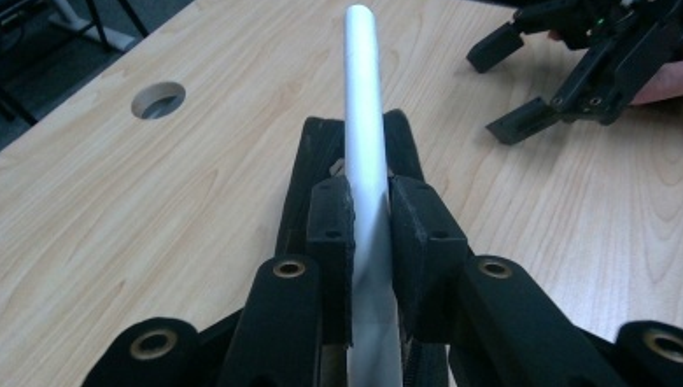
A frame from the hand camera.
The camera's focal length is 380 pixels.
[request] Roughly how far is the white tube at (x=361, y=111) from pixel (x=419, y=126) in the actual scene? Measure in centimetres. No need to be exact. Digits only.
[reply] 18
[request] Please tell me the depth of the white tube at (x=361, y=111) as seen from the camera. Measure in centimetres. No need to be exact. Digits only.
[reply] 13
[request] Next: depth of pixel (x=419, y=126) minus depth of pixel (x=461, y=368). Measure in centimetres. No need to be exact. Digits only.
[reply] 22
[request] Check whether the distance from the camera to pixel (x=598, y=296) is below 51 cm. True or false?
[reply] True.
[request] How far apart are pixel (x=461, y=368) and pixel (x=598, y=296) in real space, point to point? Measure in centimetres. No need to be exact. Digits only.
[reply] 19
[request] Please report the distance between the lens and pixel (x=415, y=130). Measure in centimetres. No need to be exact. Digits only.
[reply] 29
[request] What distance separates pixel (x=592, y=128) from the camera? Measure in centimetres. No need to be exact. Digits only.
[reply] 28
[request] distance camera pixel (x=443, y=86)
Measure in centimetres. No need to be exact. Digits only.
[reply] 32
